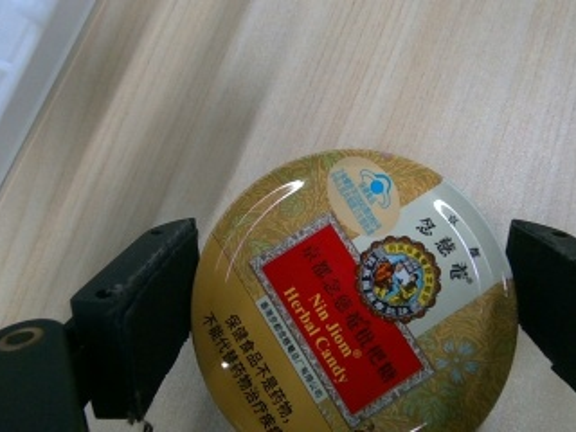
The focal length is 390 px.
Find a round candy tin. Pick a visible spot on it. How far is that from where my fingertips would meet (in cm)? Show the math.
Where the fingertips would meet: pixel (350, 242), depth ≈ 11.4 cm
Round candy tin: pixel (355, 326), depth ≈ 8.3 cm
Forward = object depth - fingertip depth = 8.3 - 11.4 = -3.1 cm
Right of the fingertips ≈ -0.1 cm
Down from the fingertips ≈ 1.6 cm
Distance = sqrt(forward^2 + right^2 + down^2) = sqrt((-3.1)^2 + (-0.1)^2 + 1.6^2) = 3.5 cm
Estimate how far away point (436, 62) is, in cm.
11.7
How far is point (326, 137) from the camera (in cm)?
11.4
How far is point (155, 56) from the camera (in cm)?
11.8
